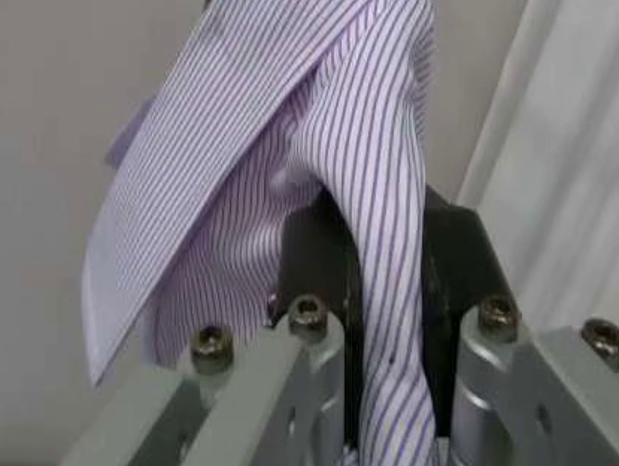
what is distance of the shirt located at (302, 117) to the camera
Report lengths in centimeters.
About 13.1 centimeters.

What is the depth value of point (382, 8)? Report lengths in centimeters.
About 12.2 centimeters.

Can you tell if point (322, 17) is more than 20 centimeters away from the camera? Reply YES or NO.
NO.

